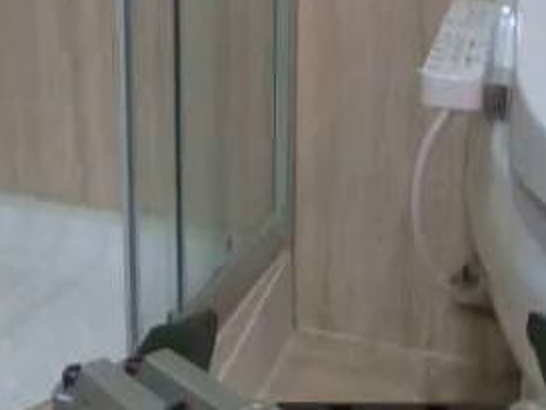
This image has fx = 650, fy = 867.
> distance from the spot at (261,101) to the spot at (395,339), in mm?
403 millimetres
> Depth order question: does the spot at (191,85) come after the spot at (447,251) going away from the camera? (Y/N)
N
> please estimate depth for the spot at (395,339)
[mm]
1176 millimetres
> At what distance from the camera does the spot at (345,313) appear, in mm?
1198 millimetres
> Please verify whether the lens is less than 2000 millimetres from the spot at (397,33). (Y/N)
Y
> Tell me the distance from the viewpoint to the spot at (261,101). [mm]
1092 millimetres
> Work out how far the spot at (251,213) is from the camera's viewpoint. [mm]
1085 millimetres
